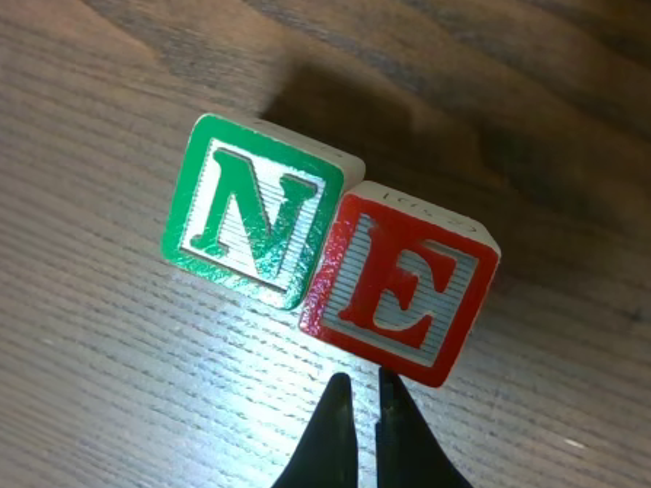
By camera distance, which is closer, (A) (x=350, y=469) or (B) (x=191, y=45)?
(A) (x=350, y=469)

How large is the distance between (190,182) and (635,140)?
0.309 feet

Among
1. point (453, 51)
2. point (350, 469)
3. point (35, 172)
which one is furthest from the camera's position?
point (35, 172)

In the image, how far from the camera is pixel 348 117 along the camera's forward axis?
0.363 feet

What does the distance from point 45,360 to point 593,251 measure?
151 mm

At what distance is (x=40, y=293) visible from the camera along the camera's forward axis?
0.451 ft

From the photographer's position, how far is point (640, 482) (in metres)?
0.113

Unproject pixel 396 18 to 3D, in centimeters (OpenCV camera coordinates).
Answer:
(1.6, -5.1, 10.4)

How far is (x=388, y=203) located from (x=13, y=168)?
10.7 centimetres

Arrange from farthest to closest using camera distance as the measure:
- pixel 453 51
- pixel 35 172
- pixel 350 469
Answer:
pixel 35 172
pixel 453 51
pixel 350 469

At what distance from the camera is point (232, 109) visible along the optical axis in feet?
0.381

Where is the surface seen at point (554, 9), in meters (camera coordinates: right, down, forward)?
(0.049, -0.050, 0.098)

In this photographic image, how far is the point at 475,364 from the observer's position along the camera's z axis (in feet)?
0.381

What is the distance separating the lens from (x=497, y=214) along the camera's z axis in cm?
10.8

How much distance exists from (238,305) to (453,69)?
7.9 centimetres

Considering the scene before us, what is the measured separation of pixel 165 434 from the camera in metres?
0.138

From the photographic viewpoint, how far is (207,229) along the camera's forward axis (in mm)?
90

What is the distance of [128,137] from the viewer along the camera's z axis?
12.3 cm

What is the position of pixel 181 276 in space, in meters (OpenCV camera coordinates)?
(-0.038, 0.008, 0.128)

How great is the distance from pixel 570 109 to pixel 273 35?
7.0 centimetres

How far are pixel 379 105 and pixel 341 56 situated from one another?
0.047 feet

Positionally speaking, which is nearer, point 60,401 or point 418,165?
point 418,165

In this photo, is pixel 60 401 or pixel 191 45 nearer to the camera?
pixel 191 45
